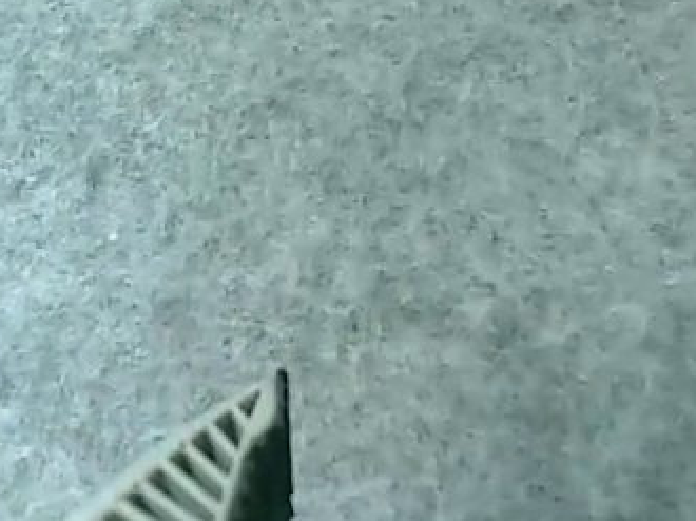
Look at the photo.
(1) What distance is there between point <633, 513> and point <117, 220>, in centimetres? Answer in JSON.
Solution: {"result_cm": 12.0}
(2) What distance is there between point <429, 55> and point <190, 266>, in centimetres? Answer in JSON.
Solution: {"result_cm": 6.9}
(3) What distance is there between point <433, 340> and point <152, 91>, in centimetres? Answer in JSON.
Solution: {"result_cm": 8.6}
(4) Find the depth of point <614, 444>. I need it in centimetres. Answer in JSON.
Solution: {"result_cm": 17.4}
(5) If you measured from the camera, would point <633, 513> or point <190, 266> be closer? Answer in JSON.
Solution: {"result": "point <633, 513>"}
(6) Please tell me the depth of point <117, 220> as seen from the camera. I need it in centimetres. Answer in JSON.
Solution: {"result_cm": 20.6}
